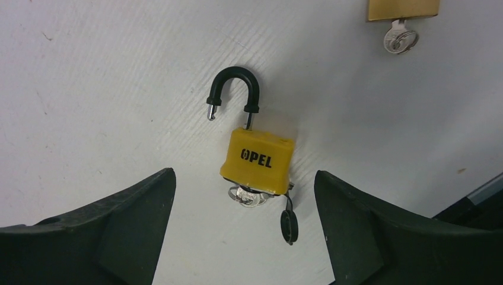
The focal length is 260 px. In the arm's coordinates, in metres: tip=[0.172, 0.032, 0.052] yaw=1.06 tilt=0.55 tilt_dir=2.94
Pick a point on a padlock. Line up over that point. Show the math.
Padlock: at (255, 167)
Spot straight below the gripper: (251, 156)
Offset right in the image ≈ 0.003 m
Offset up in the image ≈ -0.007 m
Image right, in the arm's axes = (cos(yaw), sin(yaw)) = (cos(1.06), sin(1.06)) = (0.489, 0.872)
Image up, in the arm's axes = (-sin(yaw), cos(yaw)) = (-0.872, 0.489)
Move = offset right × image right + offset up × image up = 0.003 × (0.489, 0.872) + (-0.007) × (-0.872, 0.489) = (0.008, -0.001) m
New position = tip + move = (0.172, 0.032) + (0.008, -0.001) = (0.180, 0.031) m
Distance to move = √(0.008² + (-0.001)²) = 0.008 m
Already lined up (within 0.02 m)? 0.008 < 0.02, so yes
